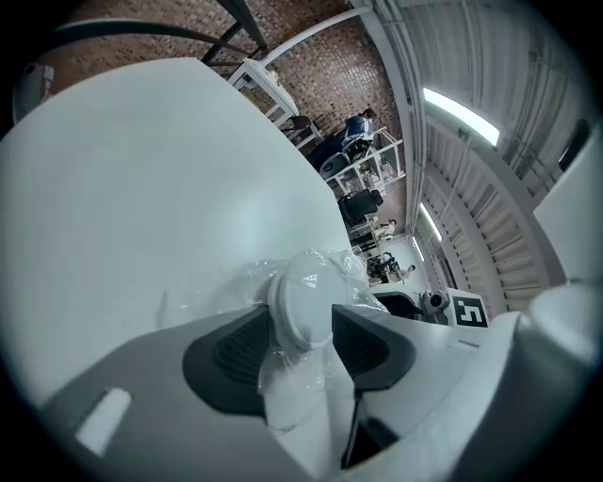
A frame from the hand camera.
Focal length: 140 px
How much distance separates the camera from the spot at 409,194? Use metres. 4.01 m
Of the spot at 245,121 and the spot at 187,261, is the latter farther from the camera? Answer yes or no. no
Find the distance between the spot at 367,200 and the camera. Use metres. 2.68 m
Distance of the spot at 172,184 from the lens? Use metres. 0.08 m
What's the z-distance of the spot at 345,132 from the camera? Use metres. 1.59 m
